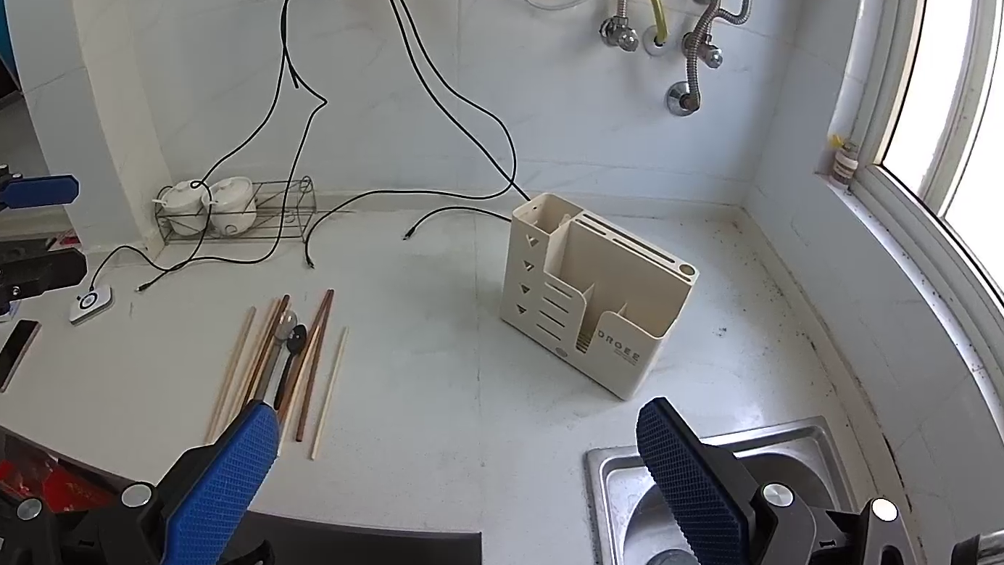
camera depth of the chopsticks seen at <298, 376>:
53 cm.
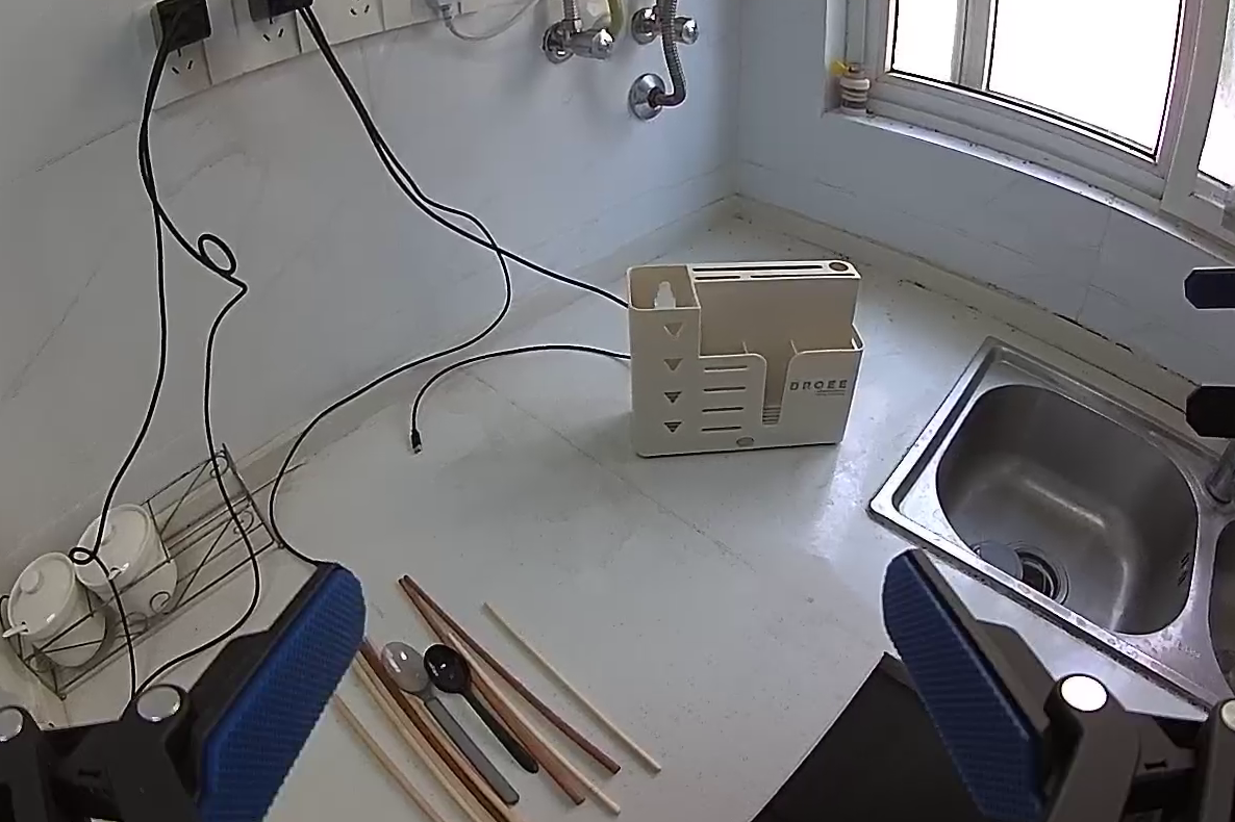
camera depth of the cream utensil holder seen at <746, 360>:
55 cm.
